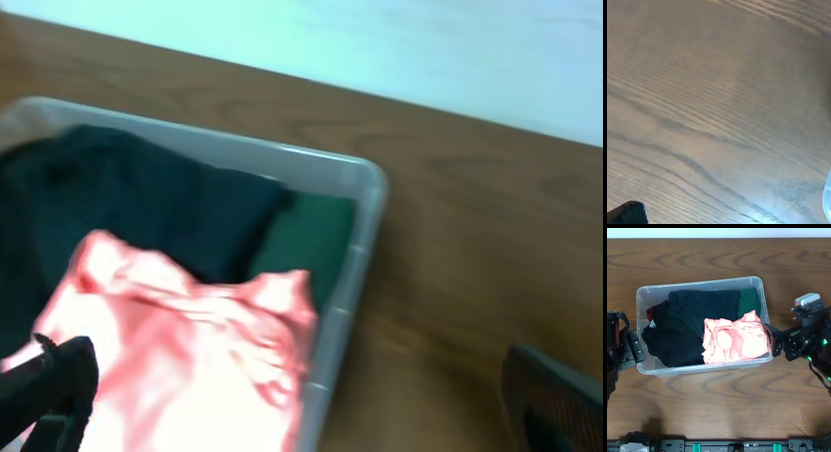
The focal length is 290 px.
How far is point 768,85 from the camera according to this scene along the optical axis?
39.8 centimetres

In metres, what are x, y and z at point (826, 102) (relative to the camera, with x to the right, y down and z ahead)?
(0.144, -0.013, 0.367)

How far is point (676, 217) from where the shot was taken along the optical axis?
409mm

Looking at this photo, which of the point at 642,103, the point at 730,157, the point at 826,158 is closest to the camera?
the point at 826,158

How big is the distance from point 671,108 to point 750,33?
0.160 metres

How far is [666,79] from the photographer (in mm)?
453

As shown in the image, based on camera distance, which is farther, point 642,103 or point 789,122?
point 642,103

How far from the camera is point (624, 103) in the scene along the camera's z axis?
1.538 ft

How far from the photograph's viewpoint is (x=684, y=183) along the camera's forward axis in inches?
16.27

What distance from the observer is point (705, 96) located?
1.401 feet

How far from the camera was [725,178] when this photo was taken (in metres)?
0.395

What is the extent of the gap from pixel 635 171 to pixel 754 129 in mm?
185

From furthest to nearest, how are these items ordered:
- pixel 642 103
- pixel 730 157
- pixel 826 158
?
pixel 642 103 > pixel 730 157 > pixel 826 158

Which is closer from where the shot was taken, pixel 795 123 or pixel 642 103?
pixel 795 123

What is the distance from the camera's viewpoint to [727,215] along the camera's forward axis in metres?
0.385

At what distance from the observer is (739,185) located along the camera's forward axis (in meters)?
0.387

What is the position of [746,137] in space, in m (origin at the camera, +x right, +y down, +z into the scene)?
(0.039, 0.035, 0.396)

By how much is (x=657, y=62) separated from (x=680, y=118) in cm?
9.7

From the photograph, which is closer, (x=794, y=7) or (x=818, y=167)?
(x=818, y=167)

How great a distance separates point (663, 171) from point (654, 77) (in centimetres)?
14.2

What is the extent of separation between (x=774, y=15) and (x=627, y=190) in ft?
1.089

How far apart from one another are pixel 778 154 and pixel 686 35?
0.229 meters

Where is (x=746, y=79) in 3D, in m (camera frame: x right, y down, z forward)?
(0.040, -0.047, 0.411)
